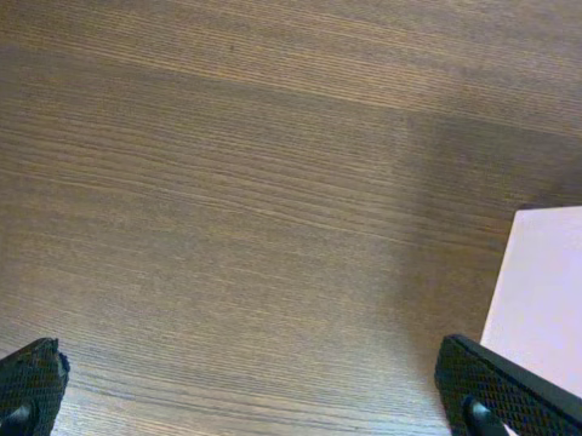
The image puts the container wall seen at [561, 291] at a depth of 251 mm.
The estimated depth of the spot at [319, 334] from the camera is 314 mm.
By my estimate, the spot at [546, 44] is 331 mm from the camera.
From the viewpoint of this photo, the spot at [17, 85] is 307 mm away.
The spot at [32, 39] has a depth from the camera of 309 mm.
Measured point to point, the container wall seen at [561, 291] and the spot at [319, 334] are 161 mm apart.
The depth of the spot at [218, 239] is 312 mm.
